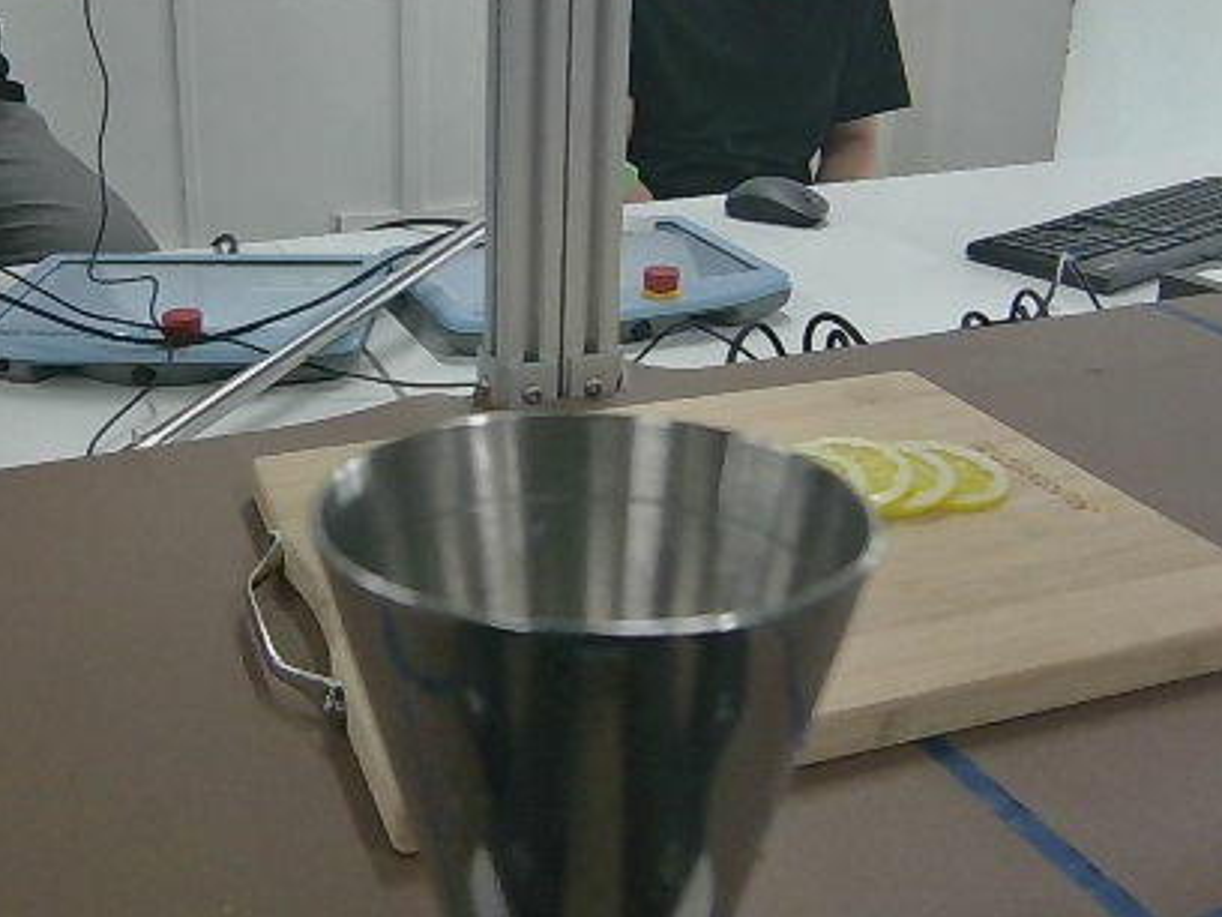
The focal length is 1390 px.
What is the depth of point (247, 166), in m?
2.596
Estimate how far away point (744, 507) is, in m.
0.137
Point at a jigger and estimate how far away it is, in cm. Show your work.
Location: (582, 765)
Endpoints: (366, 690), (819, 690)
Size in pixels = 819 − 366 = 453 px
Actual size ≈ 3.6 cm
Distance = focal length × actual size ÷ size in pixels = 1390 × 3.6 ÷ 453 = 11.0 cm
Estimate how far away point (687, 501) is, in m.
0.141
